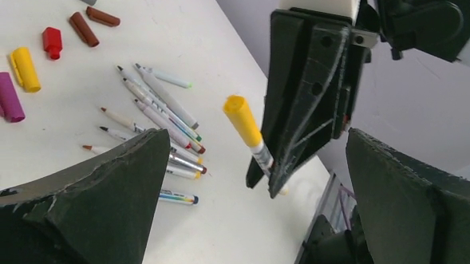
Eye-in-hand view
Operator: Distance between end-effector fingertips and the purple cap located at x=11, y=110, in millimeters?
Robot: The purple cap located at x=11, y=110 is 209 mm away.
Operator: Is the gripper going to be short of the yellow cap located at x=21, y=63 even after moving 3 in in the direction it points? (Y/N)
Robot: Y
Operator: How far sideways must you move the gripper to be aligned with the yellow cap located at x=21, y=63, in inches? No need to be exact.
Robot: Something like 8 in to the left.
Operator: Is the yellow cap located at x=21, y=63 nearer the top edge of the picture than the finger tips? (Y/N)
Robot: Y.
